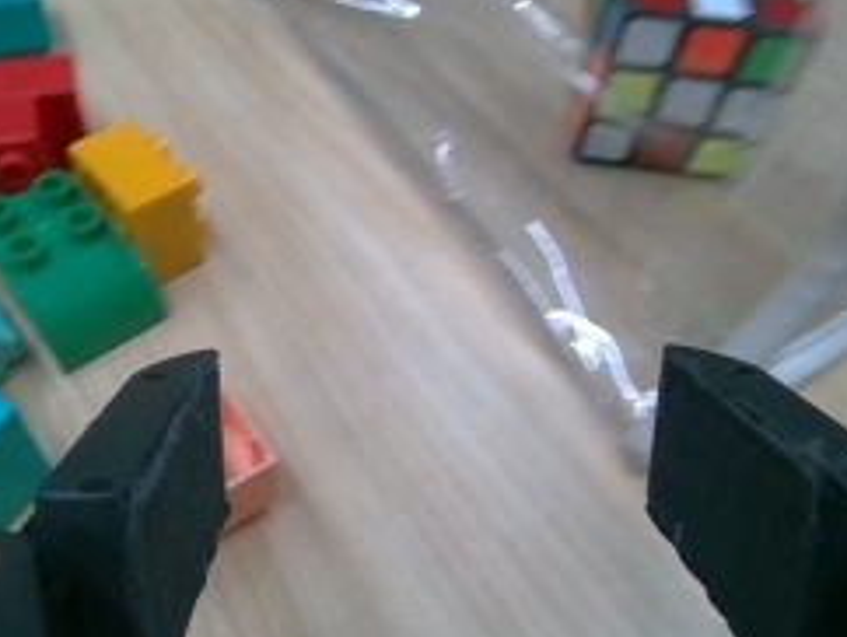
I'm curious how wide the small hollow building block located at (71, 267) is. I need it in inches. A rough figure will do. 1 inch.
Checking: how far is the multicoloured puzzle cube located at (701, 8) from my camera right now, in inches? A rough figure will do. 8 inches.
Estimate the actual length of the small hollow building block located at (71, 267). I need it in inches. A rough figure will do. 2 inches.
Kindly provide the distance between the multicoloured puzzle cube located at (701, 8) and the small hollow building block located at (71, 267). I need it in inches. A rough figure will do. 7 inches.
